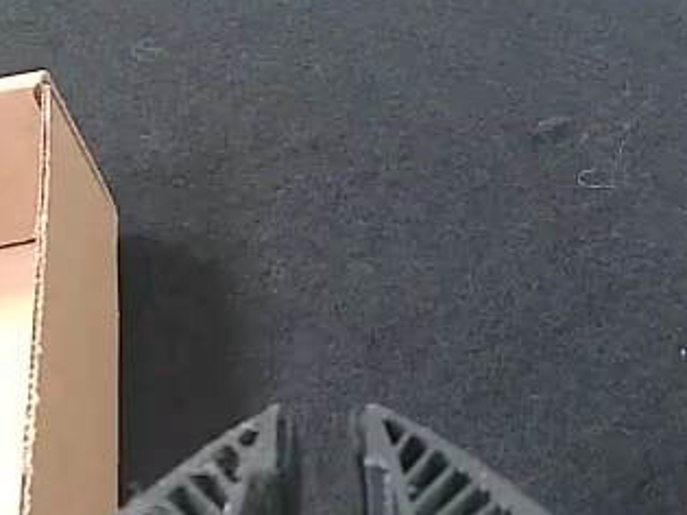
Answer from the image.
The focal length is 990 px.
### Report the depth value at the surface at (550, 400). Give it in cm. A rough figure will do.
22 centimetres.

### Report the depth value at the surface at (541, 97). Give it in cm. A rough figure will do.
28 centimetres.

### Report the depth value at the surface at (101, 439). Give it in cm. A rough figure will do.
21 centimetres.

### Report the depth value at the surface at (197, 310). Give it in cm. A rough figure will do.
25 centimetres.

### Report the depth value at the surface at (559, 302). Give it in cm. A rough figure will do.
23 centimetres.

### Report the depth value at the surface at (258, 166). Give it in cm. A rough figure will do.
28 centimetres.

